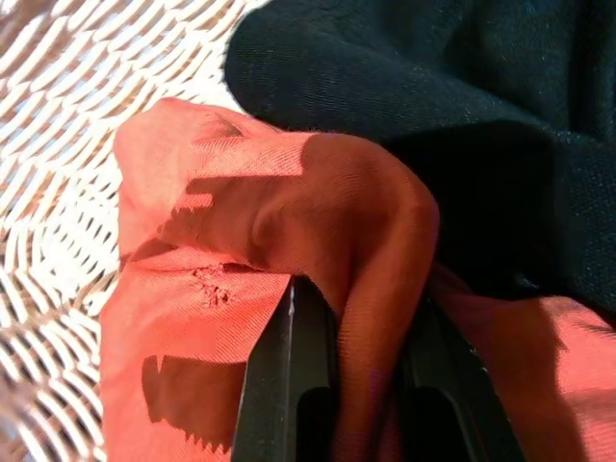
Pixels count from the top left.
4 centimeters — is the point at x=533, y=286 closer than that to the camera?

no

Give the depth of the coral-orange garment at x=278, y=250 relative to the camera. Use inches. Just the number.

3.2

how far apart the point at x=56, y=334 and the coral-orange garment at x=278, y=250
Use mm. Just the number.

96

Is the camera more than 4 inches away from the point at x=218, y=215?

no

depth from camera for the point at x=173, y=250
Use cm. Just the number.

9.5

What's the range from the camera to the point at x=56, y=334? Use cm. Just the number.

12.6

